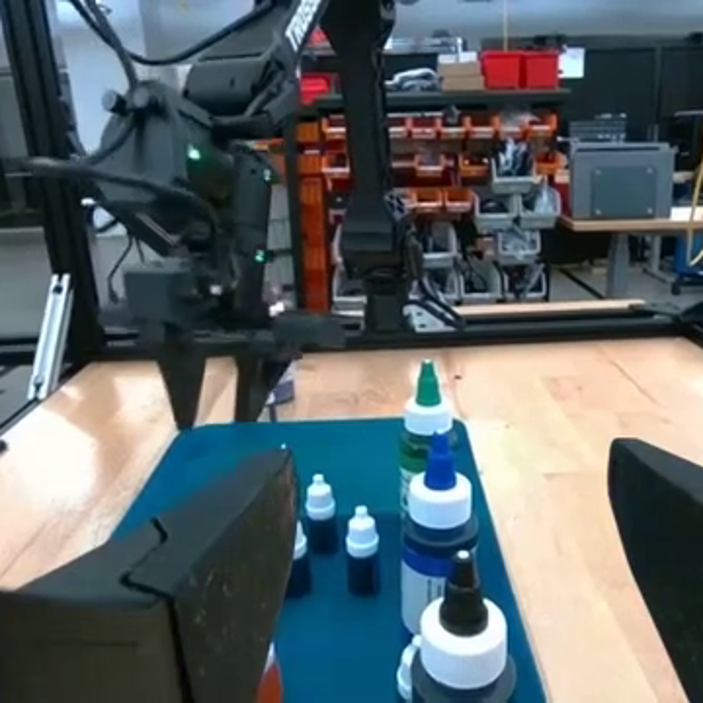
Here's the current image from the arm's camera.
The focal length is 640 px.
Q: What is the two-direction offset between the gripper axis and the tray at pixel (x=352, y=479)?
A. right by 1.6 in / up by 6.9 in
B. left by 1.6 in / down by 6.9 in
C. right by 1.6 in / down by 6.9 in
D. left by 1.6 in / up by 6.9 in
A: B.
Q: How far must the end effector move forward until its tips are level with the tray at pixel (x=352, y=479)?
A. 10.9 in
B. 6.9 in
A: A.
